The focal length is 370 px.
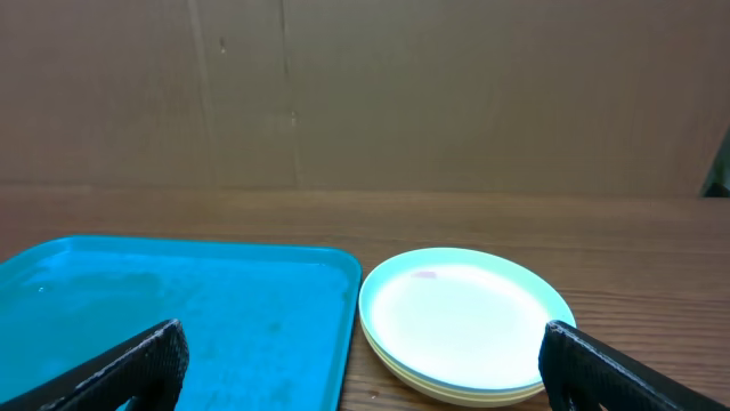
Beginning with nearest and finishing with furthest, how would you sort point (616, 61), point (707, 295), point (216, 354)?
point (216, 354) → point (707, 295) → point (616, 61)

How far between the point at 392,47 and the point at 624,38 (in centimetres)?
32.1

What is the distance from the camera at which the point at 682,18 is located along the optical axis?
0.49 meters

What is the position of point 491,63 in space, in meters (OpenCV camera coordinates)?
(0.190, -0.206, 0.541)

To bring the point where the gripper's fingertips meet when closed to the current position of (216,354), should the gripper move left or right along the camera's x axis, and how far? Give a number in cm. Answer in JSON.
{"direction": "left", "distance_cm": 12.6}

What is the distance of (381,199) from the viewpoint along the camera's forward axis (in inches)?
23.81

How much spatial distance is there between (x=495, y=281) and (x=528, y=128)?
11.68 inches

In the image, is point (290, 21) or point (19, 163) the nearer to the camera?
point (290, 21)

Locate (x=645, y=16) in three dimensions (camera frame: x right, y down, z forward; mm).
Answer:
(383, -253, 495)

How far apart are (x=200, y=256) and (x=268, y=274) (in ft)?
0.33

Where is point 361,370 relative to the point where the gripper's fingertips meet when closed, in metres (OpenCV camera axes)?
(0.000, 0.103, 0.210)

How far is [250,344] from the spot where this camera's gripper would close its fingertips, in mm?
270

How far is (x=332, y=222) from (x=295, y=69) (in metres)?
0.24

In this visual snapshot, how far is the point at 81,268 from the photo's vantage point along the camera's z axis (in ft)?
1.43

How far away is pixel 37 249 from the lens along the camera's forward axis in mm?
451

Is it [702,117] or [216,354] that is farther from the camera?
[702,117]

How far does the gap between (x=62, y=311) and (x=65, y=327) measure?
30 millimetres

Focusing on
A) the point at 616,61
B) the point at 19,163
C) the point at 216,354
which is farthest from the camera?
the point at 19,163

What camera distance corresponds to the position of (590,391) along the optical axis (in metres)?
0.08

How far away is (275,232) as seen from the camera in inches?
20.22

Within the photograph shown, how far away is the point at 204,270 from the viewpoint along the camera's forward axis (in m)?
0.43

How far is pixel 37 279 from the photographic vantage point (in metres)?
0.42

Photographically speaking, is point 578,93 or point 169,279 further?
point 578,93

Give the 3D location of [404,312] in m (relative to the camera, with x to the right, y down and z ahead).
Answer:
(0.041, 0.105, 0.358)

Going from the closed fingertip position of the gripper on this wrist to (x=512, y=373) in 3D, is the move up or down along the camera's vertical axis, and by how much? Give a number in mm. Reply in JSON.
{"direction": "down", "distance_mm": 101}

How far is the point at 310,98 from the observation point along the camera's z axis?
589 mm

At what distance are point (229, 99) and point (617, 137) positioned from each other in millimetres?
615
